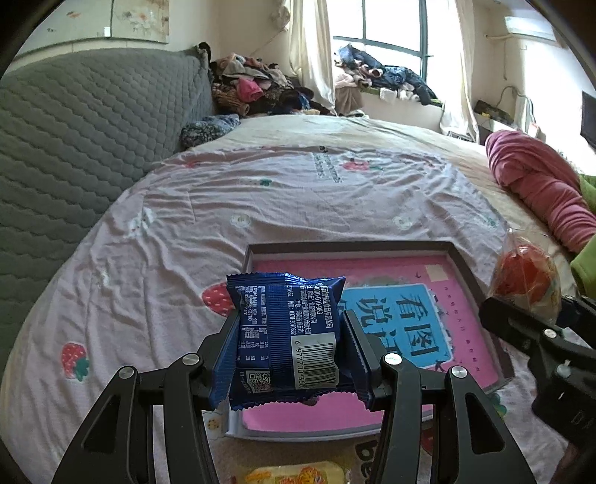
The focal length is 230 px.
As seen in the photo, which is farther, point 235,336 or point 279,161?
point 279,161

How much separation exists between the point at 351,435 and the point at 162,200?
1.724ft

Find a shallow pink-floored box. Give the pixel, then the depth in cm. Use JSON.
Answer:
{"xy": [466, 266], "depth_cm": 26.2}

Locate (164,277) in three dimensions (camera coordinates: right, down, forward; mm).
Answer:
(-187, 31, 293)

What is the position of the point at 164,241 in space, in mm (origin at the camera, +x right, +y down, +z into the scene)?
(-222, -24, 348)

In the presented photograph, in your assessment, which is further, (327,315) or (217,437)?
(217,437)

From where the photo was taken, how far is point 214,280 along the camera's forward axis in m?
0.292

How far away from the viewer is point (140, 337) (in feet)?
0.730

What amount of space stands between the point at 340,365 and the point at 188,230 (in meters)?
0.348

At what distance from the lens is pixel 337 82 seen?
182.0 cm

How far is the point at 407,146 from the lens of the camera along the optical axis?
793mm

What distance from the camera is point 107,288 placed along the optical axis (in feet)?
0.885

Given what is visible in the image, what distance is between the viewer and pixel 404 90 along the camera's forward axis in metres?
1.875

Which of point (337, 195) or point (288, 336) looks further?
point (337, 195)

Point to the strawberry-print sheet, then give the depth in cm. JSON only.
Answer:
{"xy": [167, 238], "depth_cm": 35.1}

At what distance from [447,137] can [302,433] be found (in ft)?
5.293

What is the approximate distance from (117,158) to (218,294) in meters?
0.631

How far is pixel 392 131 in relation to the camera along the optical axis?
0.996 metres

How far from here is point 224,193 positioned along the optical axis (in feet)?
1.477
